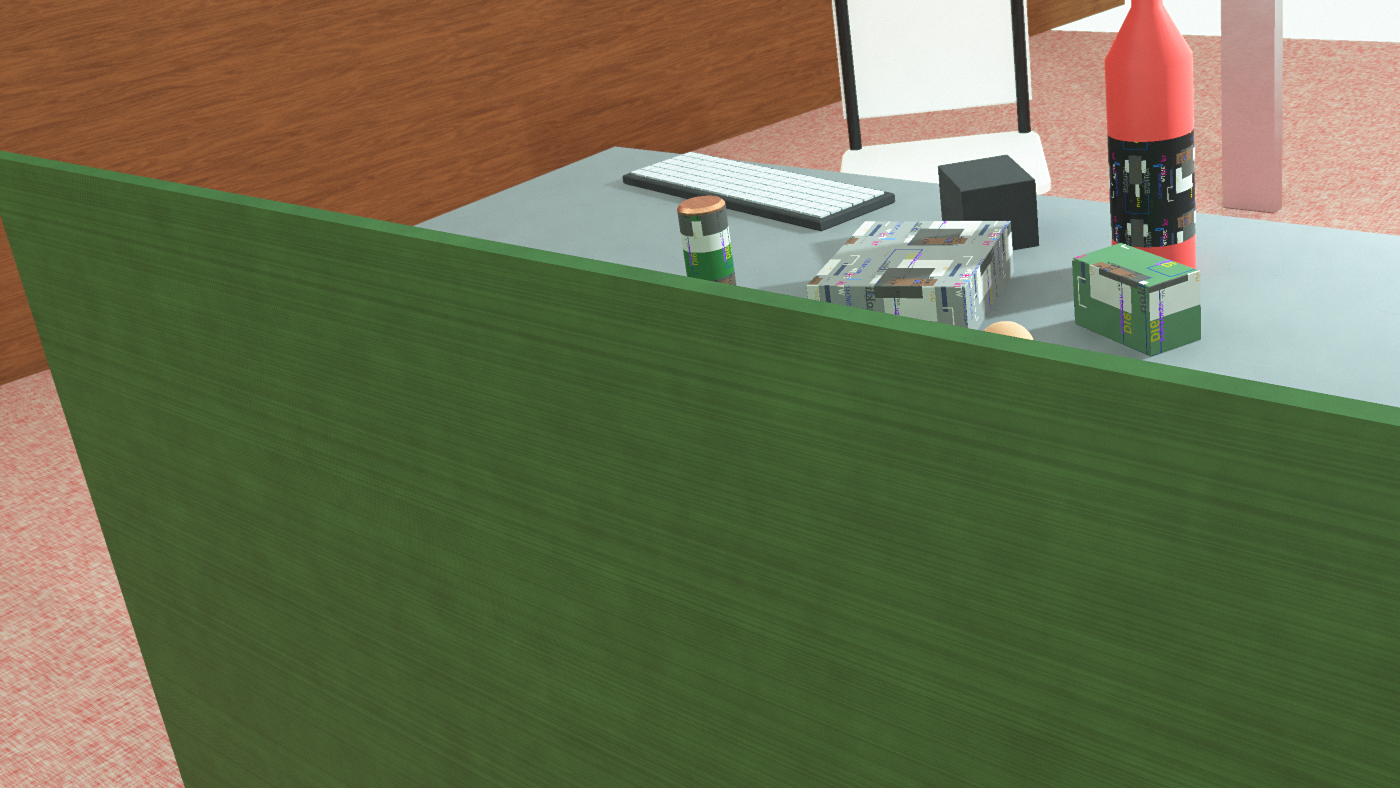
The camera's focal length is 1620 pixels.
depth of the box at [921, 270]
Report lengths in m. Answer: 1.68 metres
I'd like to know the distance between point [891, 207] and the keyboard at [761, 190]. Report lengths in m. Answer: 0.19 metres
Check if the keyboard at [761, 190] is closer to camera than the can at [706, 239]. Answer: No
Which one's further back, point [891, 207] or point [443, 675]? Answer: Point [891, 207]
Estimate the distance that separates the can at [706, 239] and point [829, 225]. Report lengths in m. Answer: 0.33 metres
